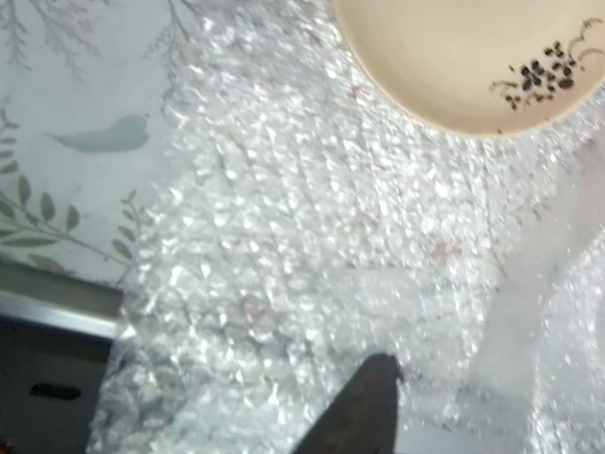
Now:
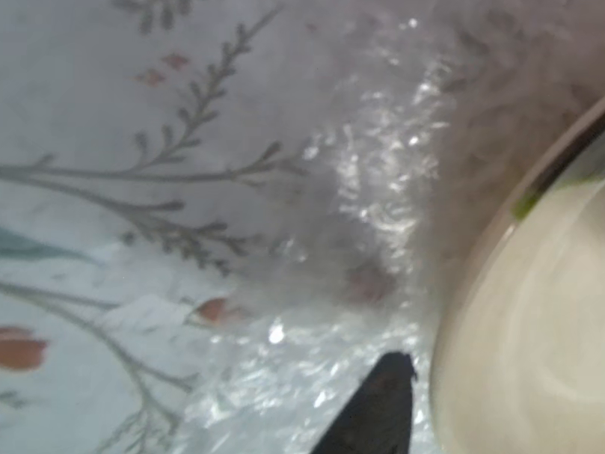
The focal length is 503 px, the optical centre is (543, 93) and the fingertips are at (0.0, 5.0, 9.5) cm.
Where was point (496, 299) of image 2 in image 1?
out of view
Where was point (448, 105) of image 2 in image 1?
out of view
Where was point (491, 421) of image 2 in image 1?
[377, 50]
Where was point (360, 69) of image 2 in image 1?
out of view
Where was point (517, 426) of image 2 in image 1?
[395, 62]
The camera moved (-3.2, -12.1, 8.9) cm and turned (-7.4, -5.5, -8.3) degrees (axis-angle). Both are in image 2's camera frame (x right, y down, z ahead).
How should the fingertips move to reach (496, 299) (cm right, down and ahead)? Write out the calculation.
In image 1: out of view, so can't triangulate
Depth ≈ 8.9 cm
Right of the camera ≈ -0.8 cm
Down from the camera ≈ 3.4 cm
From the fingertips = (right, down, depth) − fingertips = (-0.8, 3.4, 8.9) − (0.0, 5.0, 9.5) = (-0.8, -1.6, -0.6) cm
If I closed now, would that point be between the fingertips? maybe
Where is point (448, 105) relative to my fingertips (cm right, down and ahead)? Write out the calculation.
In image 1: out of view, so can't triangulate
Depth ≈ 8.2 cm
Right of the camera = (x − centre x) × depth / focal length = (448 − 543) × 8.2 / 503 = -1.5 cm
Down from the camera = (y − centre y) × depth / focal length = (105 − 93) × 8.2 / 503 = 0.2 cm
From the fingertips = (right, down, depth) − fingertips = (-1.5, 0.2, 8.2) − (0.0, 5.0, 9.5) = (-1.5, -4.8, -1.3) cm
If I closed now, would that point be between the fingertips? no
